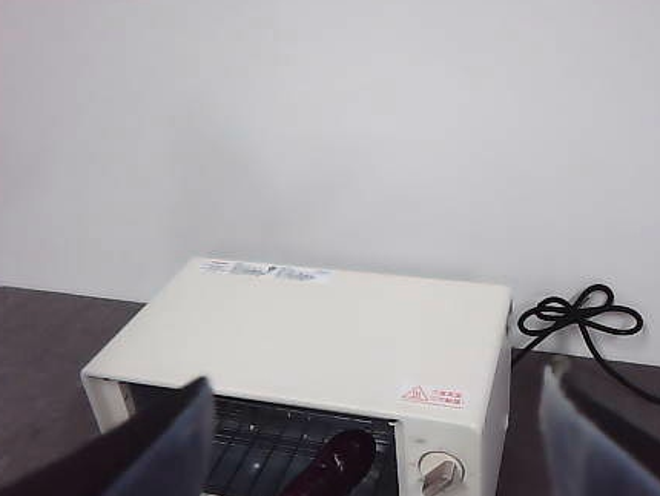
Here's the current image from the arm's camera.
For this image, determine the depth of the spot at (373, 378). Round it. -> ~58 cm
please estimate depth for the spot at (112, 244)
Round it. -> ~108 cm
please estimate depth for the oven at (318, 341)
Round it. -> ~63 cm
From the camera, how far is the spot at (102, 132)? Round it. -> ~98 cm
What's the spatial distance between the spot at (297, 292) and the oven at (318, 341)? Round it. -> ~9 cm
